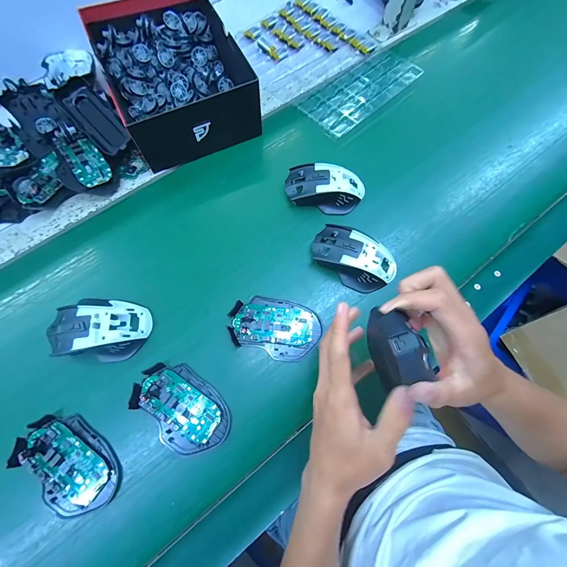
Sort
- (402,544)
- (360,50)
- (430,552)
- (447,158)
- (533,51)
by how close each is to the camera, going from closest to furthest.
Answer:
(430,552) → (402,544) → (447,158) → (360,50) → (533,51)

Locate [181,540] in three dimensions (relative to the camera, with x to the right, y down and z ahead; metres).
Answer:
(-0.107, 0.268, 0.299)

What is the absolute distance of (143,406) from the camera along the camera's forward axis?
1.053 ft

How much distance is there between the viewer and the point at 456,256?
0.413 metres

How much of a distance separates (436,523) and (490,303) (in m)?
0.267

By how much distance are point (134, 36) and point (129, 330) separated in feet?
1.524

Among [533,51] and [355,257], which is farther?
[533,51]

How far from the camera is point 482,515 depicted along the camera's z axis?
0.935 feet

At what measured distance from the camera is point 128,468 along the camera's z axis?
31.5 centimetres

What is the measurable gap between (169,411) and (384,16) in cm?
76.2

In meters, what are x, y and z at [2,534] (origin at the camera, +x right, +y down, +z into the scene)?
(-0.286, 0.255, 0.292)

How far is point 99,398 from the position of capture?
13.14 inches

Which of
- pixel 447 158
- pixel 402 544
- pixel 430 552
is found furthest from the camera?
pixel 447 158

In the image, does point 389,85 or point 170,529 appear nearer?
point 170,529

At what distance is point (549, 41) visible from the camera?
2.048 feet

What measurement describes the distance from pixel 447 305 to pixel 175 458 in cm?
31.8

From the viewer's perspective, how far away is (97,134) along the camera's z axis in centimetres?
42.9

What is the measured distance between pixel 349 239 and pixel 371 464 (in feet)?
0.823

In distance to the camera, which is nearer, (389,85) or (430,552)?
(430,552)

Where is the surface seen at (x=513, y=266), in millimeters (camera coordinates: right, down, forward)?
(326, -24, 406)

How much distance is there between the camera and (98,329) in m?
0.331

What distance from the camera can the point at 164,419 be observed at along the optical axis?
0.321 metres

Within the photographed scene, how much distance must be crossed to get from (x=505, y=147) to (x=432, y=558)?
57.4 centimetres
